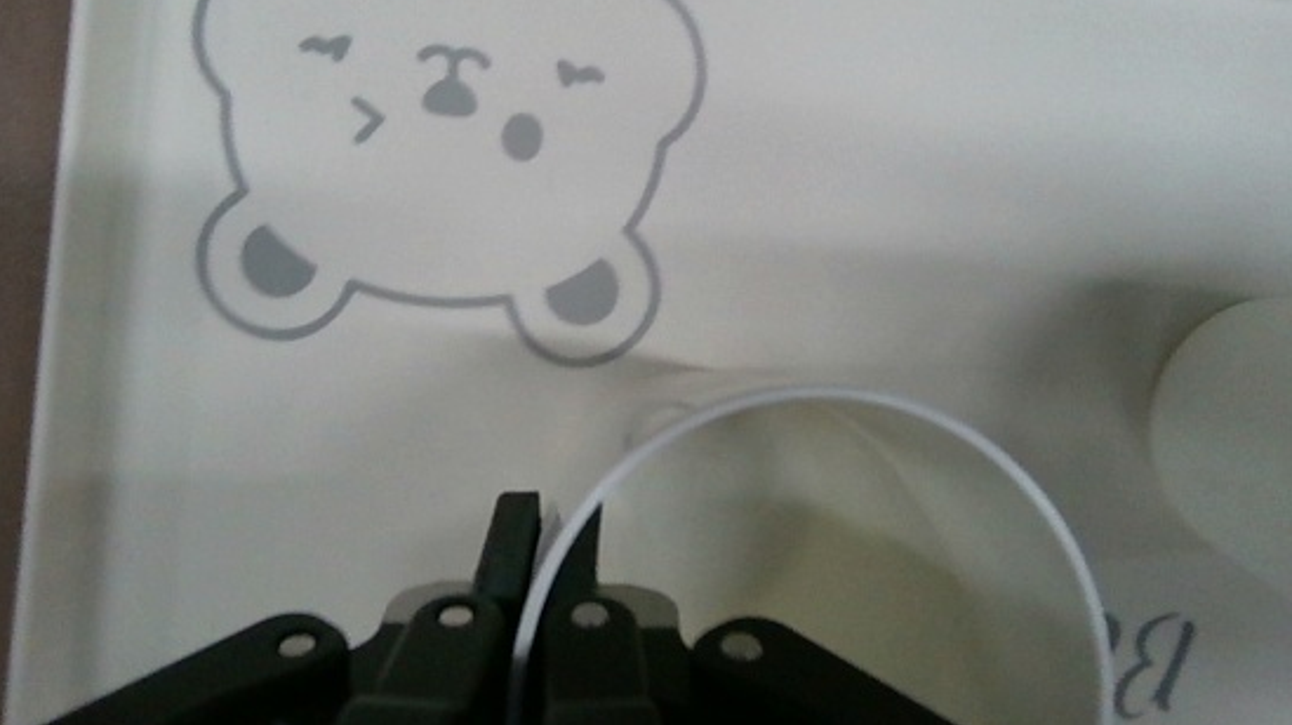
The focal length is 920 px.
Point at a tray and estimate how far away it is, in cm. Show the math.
Location: (467, 130)
Endpoints: (51, 259), (1205, 316)
Size in the image = sqrt((1205 - 51)^2 + (316 - 259)^2) = 1155 px
Actual size: about 24.0 cm
Distance = focal length * actual size / size in the image = 920 * 24.0 / 1155 = 19.1 cm
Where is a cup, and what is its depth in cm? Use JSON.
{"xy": [843, 514], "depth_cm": 18.8}
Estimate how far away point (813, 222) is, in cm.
19.3
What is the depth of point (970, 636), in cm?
16.0
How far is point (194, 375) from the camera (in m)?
0.18
